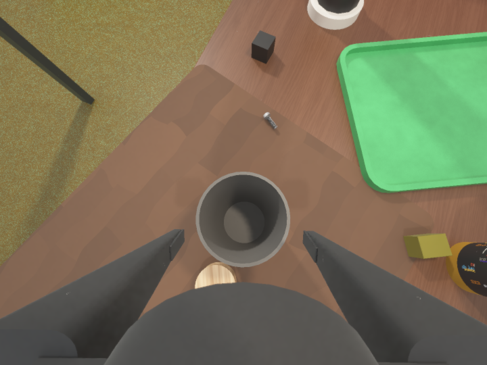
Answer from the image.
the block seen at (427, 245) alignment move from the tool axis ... right: 22.1 centimeters, then down: 5.0 centimeters
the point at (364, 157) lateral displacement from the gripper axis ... right: 16.7 centimeters
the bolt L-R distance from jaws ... right: 3.8 centimeters
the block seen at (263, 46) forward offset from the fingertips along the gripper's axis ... 20.0 centimeters
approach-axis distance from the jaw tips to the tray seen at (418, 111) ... 18.2 centimeters
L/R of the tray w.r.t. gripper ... right
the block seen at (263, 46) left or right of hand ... right
